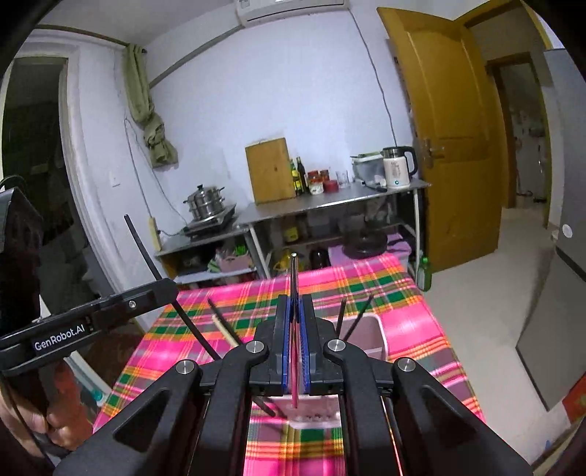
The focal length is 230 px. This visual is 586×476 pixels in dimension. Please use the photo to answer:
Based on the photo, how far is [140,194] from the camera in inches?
51.16

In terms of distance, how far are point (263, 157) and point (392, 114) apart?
1043mm

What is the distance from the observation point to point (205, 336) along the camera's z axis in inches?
20.00

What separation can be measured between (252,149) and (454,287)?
1774mm

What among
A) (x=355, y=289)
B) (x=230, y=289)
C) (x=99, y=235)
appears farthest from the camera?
(x=99, y=235)

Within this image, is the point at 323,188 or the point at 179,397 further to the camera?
the point at 323,188

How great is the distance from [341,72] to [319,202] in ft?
3.419

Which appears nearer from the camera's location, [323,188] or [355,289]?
[355,289]

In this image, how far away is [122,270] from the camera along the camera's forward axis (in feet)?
3.647

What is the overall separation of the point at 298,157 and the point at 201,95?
3.102 feet

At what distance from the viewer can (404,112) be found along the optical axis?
134.8 cm

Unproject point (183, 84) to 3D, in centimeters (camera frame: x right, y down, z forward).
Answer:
(-87.9, -131.3, 132.1)

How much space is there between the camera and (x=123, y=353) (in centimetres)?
140.0

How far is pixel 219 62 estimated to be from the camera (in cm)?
125.7

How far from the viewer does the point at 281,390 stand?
6.5 centimetres

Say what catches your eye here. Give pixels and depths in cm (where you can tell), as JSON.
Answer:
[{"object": "pink utensil holder", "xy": [370, 337], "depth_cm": 27.8}, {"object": "thin dark chopstick", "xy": [294, 278]}]

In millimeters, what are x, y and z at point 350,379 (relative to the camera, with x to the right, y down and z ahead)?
(19, 43, 62)

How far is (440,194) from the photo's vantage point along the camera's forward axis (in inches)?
48.35
